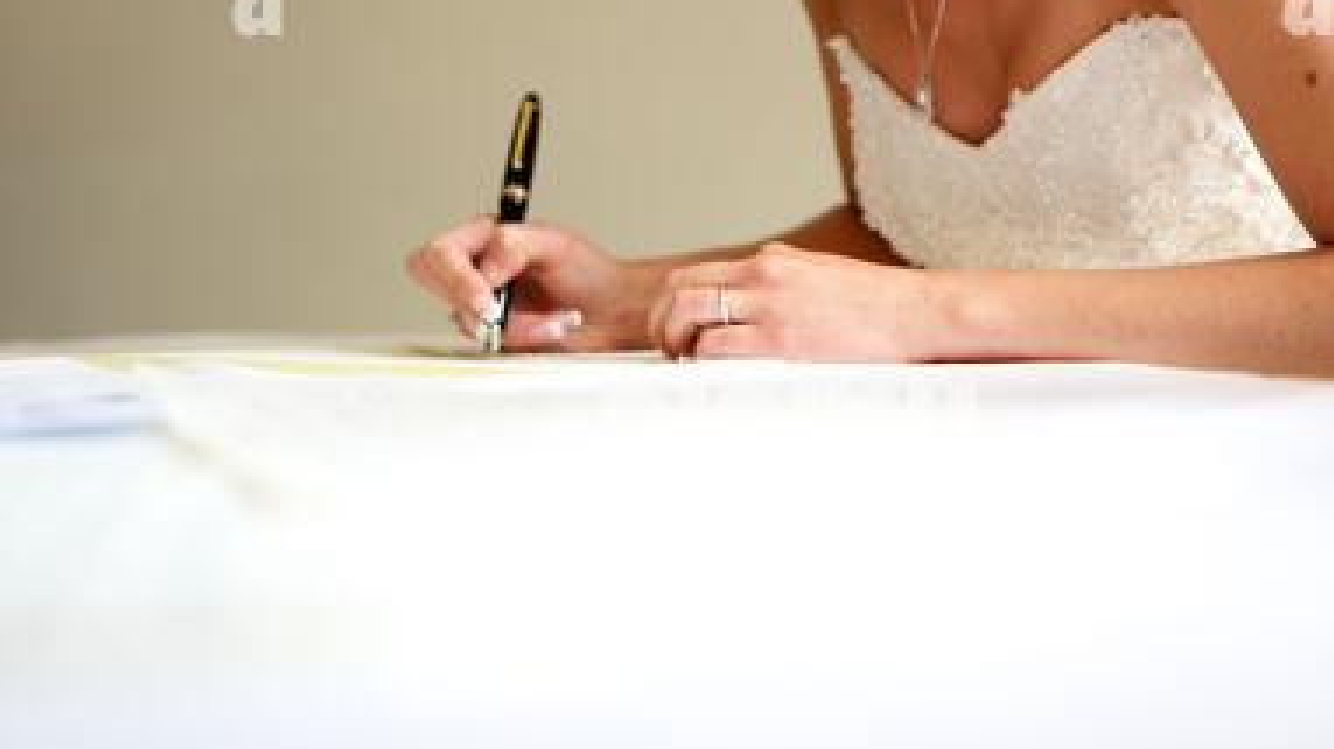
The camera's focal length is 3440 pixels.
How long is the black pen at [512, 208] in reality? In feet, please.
0.4
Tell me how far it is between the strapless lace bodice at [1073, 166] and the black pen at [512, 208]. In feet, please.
0.9
